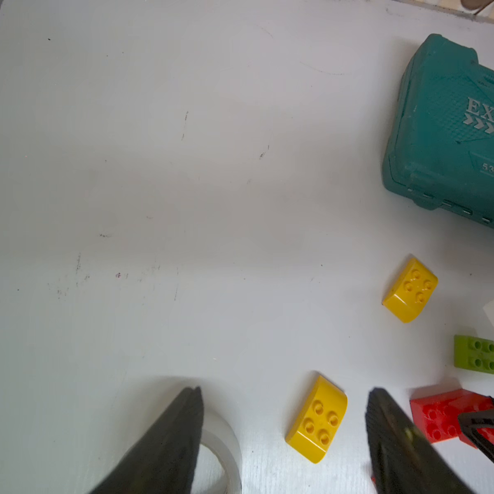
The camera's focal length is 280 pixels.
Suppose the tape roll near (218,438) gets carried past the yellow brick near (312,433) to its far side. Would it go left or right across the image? Right
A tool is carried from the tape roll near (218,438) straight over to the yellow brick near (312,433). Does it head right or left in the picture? Right
